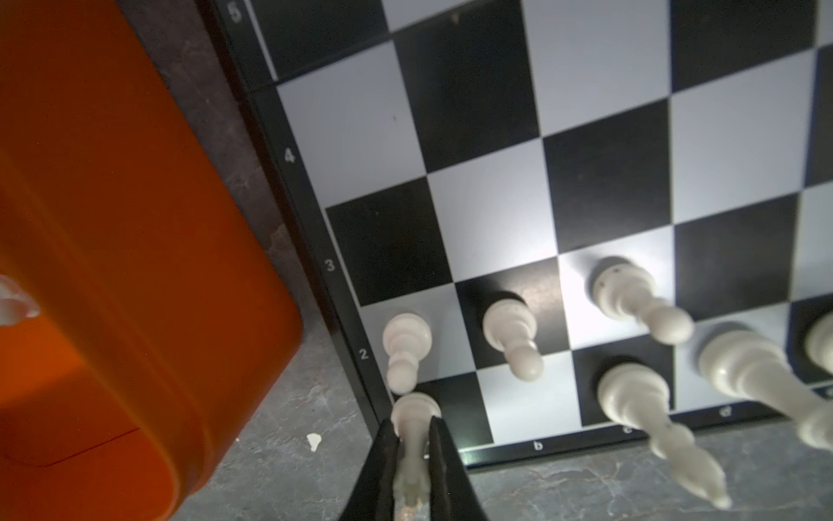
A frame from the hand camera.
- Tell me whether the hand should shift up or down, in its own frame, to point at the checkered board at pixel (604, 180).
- Go up.
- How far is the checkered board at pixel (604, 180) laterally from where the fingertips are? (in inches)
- Best guess: 2.1 inches right.
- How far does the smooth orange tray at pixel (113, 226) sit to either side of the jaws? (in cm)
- Best guess: 6.4 centimetres left.
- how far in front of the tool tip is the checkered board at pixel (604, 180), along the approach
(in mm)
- 19 millimetres forward.
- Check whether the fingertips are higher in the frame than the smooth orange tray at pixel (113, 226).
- No.
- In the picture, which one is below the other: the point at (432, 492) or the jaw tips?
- The point at (432, 492) appears below the jaw tips in the picture.
